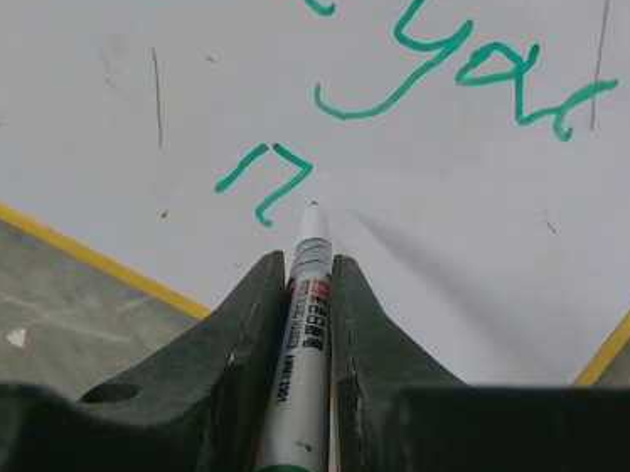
Q1. Is pixel (605, 305) more remote from the camera than pixel (12, 413)? (Y/N)
A1. Y

Q2. What's the straight distance from pixel (605, 305) over to pixel (499, 380)?
A2. about 4.6 centimetres

Q3. Please tell me the depth of pixel (487, 272) as seen from the camera.
A3. about 22.6 centimetres

